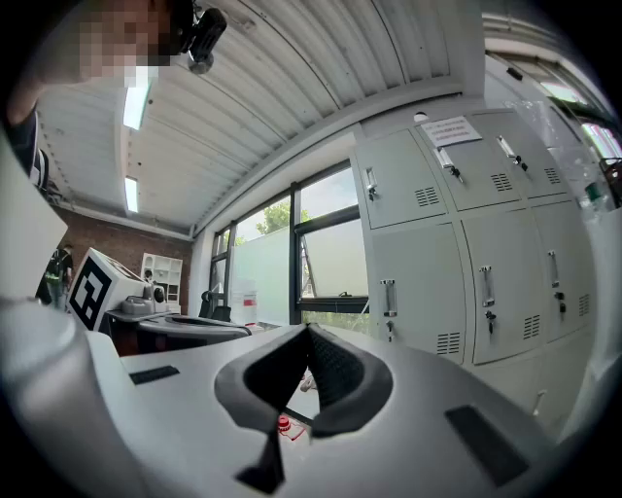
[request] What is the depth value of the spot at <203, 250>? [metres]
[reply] 2.959 m
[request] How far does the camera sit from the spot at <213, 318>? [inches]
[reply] 66.3 in
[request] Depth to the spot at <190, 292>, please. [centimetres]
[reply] 304.7 cm
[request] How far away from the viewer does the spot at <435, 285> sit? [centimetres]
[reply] 33.0 cm
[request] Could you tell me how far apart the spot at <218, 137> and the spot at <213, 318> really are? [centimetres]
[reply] 230.2 cm
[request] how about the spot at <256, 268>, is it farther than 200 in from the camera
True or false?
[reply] False
